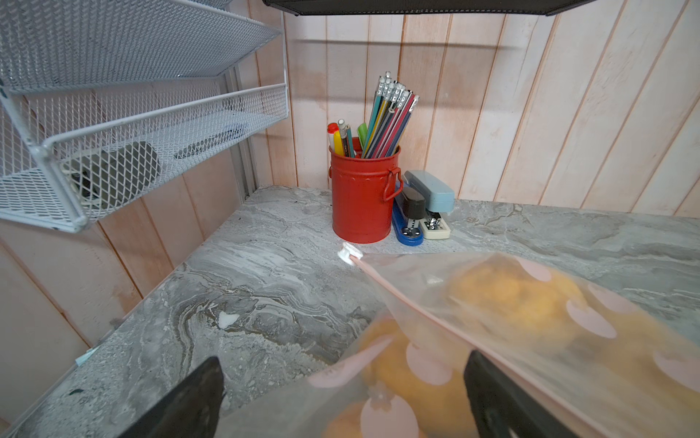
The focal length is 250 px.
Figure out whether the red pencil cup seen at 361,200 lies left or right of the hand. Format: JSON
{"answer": "right"}

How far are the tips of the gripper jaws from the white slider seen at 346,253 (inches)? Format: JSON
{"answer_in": 9.1}

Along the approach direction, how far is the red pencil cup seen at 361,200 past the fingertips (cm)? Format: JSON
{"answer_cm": 22.8}

